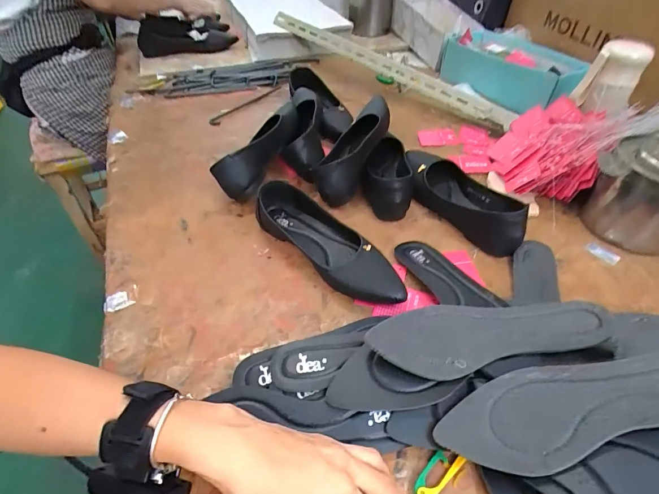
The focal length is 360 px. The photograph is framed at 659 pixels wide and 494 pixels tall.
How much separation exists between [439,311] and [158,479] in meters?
0.295

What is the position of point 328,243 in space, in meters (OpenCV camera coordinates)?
(-0.002, -0.004, 0.505)

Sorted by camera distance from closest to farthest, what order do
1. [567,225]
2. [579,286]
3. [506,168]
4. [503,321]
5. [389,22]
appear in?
[503,321] → [579,286] → [567,225] → [506,168] → [389,22]

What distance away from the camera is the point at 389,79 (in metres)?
0.864

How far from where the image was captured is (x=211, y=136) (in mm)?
768

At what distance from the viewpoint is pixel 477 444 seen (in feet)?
1.009

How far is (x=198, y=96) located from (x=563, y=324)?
82.6 centimetres

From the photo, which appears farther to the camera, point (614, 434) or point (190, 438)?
point (614, 434)

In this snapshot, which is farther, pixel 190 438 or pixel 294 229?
pixel 294 229

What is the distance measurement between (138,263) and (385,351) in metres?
0.354

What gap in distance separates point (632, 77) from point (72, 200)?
54.80 inches

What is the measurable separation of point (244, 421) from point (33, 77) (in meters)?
1.098

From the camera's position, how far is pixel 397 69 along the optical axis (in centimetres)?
80.9

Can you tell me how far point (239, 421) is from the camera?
264mm

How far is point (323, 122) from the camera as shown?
27.45 inches

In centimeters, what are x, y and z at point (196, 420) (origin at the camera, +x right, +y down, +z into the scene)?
(-9.4, 12.2, 25.5)

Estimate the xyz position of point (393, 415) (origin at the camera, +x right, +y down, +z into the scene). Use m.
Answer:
(0.060, 0.156, 0.337)

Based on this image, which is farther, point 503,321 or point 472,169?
point 472,169

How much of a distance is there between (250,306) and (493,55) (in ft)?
2.583

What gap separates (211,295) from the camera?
45.4 centimetres

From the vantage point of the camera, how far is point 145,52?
1.013 meters

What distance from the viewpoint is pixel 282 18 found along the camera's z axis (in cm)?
96.2

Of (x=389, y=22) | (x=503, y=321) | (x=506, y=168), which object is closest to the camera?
(x=503, y=321)
